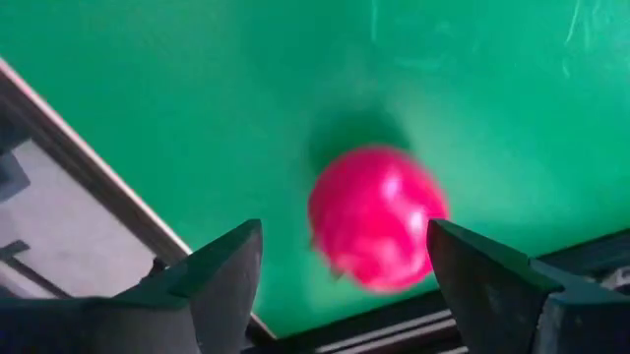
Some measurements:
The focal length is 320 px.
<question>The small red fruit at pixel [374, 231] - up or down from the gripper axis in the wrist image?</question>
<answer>Down</answer>
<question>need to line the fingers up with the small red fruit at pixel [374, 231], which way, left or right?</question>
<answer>Right</answer>
